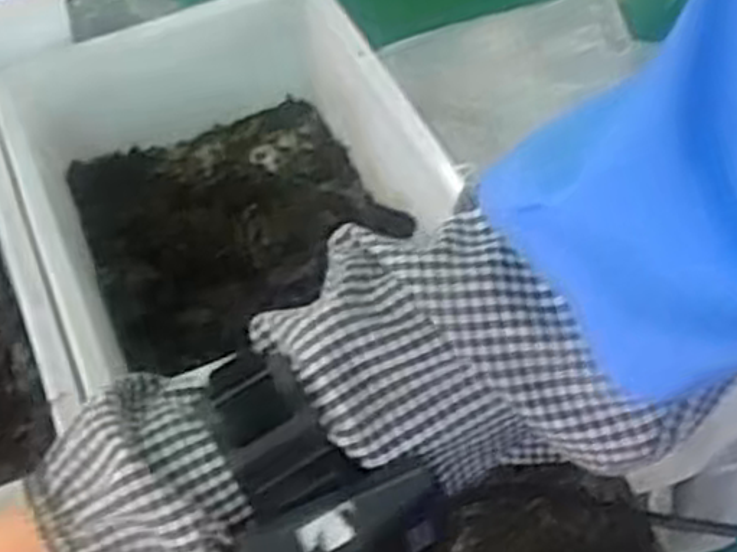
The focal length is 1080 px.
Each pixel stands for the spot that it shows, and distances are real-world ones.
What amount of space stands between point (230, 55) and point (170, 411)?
1.874ft

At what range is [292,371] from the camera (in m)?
0.372

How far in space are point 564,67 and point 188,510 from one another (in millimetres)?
1173

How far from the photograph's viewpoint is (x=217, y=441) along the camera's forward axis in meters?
0.366

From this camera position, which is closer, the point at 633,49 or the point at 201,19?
the point at 201,19

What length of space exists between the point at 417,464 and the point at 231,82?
0.604 meters

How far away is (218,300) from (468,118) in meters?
0.718

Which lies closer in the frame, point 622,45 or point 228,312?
point 228,312

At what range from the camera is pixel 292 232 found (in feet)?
2.646

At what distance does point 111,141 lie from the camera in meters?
0.905

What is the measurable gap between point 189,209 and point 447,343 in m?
0.503

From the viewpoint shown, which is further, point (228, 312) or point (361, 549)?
point (228, 312)

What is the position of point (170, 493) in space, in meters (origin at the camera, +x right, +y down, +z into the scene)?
(-0.066, 0.073, 0.360)

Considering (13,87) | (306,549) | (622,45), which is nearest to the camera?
(306,549)

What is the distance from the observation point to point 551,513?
571mm

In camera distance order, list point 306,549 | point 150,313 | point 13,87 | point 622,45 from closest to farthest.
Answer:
point 306,549
point 150,313
point 13,87
point 622,45

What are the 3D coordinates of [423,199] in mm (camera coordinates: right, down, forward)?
(40, -56, 794)

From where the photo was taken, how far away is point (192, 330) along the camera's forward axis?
2.480 ft

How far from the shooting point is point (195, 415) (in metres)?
0.371

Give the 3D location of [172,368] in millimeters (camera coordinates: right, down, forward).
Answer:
(-137, 64, 747)

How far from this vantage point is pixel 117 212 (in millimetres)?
838

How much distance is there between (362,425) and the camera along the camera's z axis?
363mm

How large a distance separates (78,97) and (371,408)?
1.949ft
